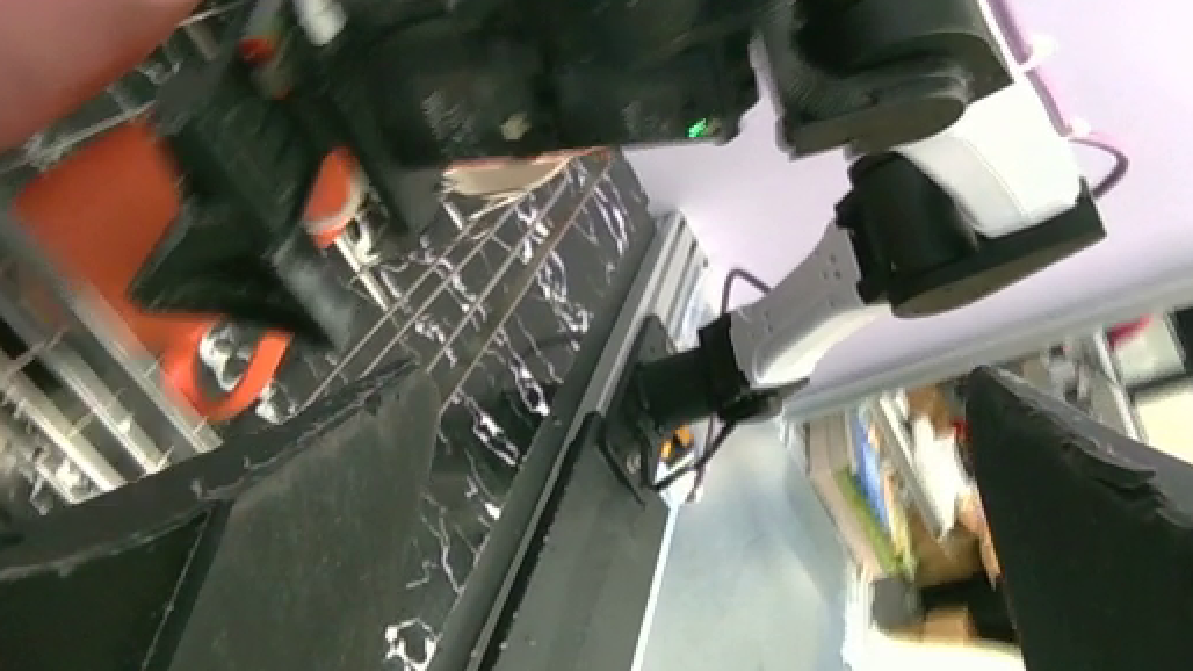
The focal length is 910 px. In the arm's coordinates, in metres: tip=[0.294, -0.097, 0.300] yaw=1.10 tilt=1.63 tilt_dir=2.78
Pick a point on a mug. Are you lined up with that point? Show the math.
Mug: pixel (100, 212)
Going straight down, the gripper lands: left of the picture
Gap right in the picture ≈ -0.025 m (measured in the arm's xy plane; from this camera angle, the point appears right of the landing spot)
Gap up in the picture ≈ 0.155 m
Picture right, in the arm's axes = (cos(yaw), sin(yaw)) = (cos(1.10), sin(1.10)) = (0.454, 0.891)
Picture up, in the arm's axes = (-sin(yaw), cos(yaw)) = (-0.891, 0.454)
Move = gap right · picture right + gap up · picture up = -0.025 · (0.454, 0.891) + 0.155 · (-0.891, 0.454) = (-0.149, 0.048) m
Goal = tip + move = (0.294, -0.097) + (-0.149, 0.048) = (0.145, -0.049) m
Distance to move = √((-0.149)² + 0.048²) = 0.157 m
Lined up (within 0.02 m)? 0.157 ≥ 0.02, so no
